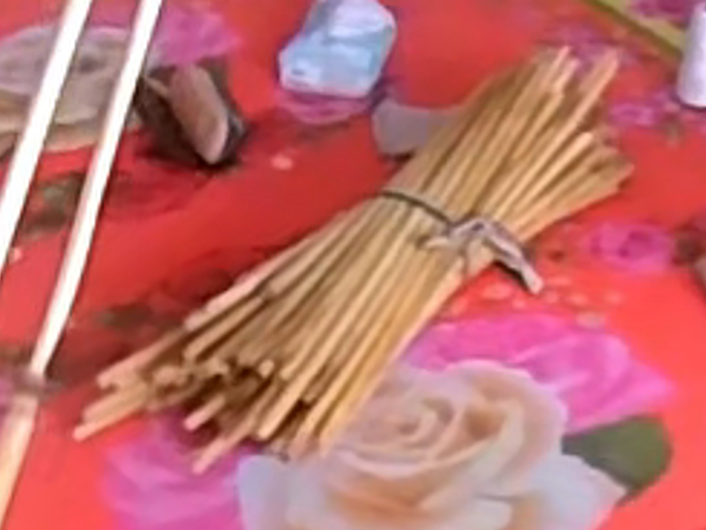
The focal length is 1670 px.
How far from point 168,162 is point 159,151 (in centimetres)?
1.5

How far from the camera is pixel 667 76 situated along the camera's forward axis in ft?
6.072

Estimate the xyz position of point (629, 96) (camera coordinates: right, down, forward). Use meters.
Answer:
(0.300, -0.183, 1.803)

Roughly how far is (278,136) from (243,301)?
18.14 inches

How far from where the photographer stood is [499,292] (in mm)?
1473

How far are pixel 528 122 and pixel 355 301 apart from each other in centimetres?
28.8

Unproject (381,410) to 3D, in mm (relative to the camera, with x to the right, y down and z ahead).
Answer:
(23, 117, 1353)

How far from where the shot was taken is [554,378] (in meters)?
1.414

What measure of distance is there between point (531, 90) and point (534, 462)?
0.389 m

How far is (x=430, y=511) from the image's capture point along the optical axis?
4.176ft

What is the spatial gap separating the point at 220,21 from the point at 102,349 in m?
0.607

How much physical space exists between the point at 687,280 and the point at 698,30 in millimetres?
366

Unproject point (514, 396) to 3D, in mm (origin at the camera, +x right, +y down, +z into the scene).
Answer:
(133, 108, 1379)

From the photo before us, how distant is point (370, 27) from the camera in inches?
71.10

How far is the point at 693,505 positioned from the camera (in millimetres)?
1303

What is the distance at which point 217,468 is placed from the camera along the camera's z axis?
1.285 m

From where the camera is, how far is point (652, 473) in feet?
4.359

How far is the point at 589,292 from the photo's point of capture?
4.915 feet
